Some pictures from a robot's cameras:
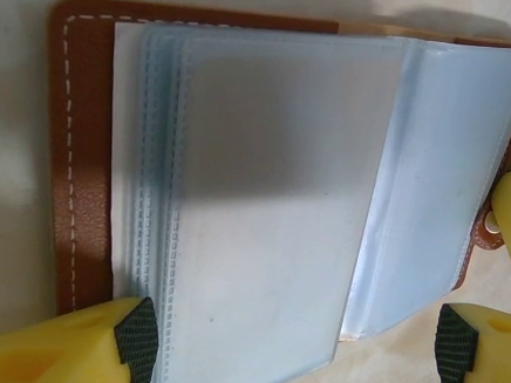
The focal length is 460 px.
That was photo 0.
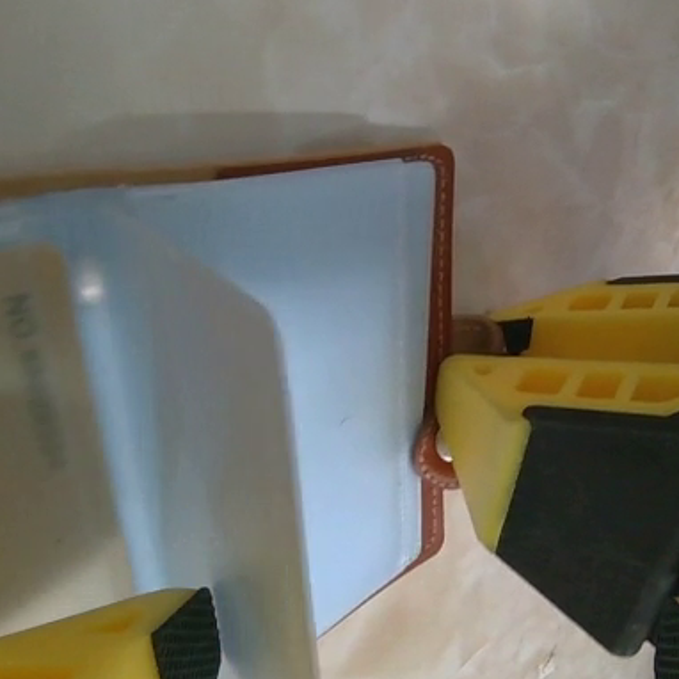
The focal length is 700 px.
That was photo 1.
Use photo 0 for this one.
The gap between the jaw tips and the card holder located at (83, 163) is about 0.05 m.
